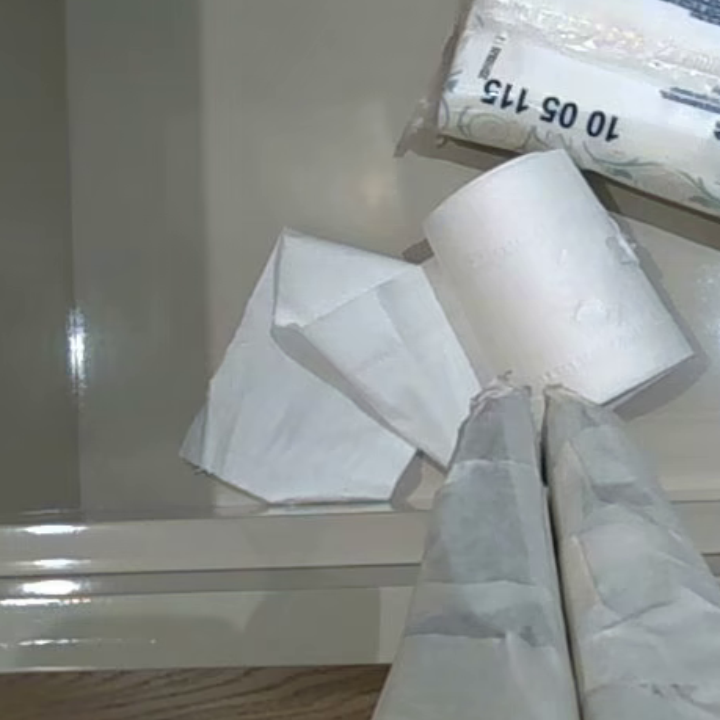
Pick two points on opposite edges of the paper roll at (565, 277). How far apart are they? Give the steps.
Physical size ≈ 7.3 cm
Edge pixels: (472, 333), (628, 241)
Size in pixels = √((628 - 472)² + (333 - 241)²) = 181 px
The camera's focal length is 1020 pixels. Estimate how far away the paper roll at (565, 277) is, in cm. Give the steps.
Depth = focal length × physical size / size in pixels = 1020 × 7.3 / 181 = 41.1 cm
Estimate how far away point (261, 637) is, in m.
0.243
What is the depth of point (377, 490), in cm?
42.9
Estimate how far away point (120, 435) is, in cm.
44.6
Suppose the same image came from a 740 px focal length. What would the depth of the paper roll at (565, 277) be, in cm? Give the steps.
Depth = focal length × physical size / size in pixels = 740 × 7.3 / 181 = 29.8 cm
